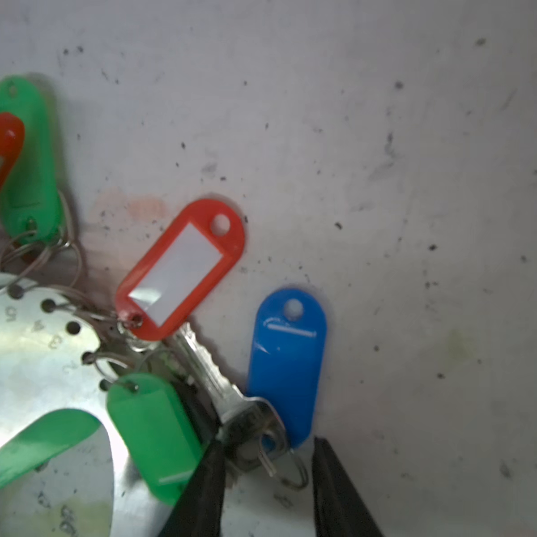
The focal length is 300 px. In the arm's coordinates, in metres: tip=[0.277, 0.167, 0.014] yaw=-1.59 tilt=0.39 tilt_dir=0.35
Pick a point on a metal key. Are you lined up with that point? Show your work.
Metal key: pixel (248, 416)
Going straight down, the gripper lands at: (266, 449)
Offset right in the image ≈ -0.005 m
Offset up in the image ≈ 0.011 m
Image right, in the arm's axes = (cos(yaw), sin(yaw)) = (cos(-1.59), sin(-1.59)) = (-0.019, -1.000)
Image up, in the arm's axes = (-sin(yaw), cos(yaw)) = (1.000, -0.019)
Move = offset right × image right + offset up × image up = -0.005 × (-0.019, -1.000) + 0.011 × (1.000, -0.019) = (0.011, 0.005) m
Goal = tip + move = (0.277, 0.167) + (0.011, 0.005) = (0.288, 0.172) m
Length of the move = √(0.011² + 0.005²) = 0.012 m
Lined up (within 0.02 m)? 0.012 < 0.02, so yes
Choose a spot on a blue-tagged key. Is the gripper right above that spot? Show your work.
Blue-tagged key: pixel (290, 332)
Going straight down, the gripper lands at: (266, 449)
Offset right in the image ≈ 0.007 m
Offset up in the image ≈ 0.036 m
Image right, in the arm's axes = (cos(yaw), sin(yaw)) = (cos(-1.59), sin(-1.59)) = (-0.019, -1.000)
Image up, in the arm's axes = (-sin(yaw), cos(yaw)) = (1.000, -0.019)
Move = offset right × image right + offset up × image up = 0.007 × (-0.019, -1.000) + 0.036 × (1.000, -0.019) = (0.036, -0.008) m
Goal = tip + move = (0.277, 0.167) + (0.036, -0.008) = (0.313, 0.159) m
Length of the move = √(0.036² + (-0.008)²) = 0.037 m
Lined up (within 0.02 m)? 0.037 ≥ 0.02, so no
